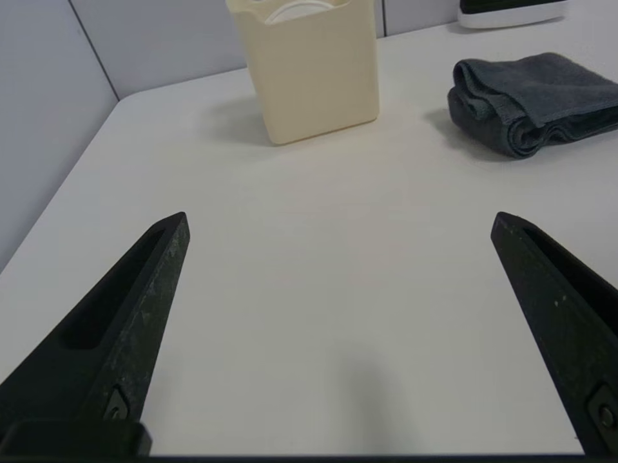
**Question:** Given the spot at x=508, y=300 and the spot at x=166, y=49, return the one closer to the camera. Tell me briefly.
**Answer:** The closer one is the spot at x=508, y=300.

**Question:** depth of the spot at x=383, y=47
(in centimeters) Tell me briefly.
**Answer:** Estimated at 56.1 centimetres.

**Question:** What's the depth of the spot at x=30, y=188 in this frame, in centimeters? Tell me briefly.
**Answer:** That's 39.5 centimetres.

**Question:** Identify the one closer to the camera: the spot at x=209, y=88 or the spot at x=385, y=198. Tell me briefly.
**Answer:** Going with the spot at x=385, y=198.

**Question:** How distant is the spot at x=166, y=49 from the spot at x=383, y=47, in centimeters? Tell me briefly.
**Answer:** My estimate is 30.2 centimetres.

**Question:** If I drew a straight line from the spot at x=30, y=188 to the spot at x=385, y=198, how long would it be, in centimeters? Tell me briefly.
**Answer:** They're about 33.7 centimetres apart.

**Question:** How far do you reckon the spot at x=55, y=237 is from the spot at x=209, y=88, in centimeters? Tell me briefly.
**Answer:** About 30.3 centimetres.

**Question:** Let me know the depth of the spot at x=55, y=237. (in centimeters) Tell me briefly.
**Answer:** Looks like 35.3 centimetres.

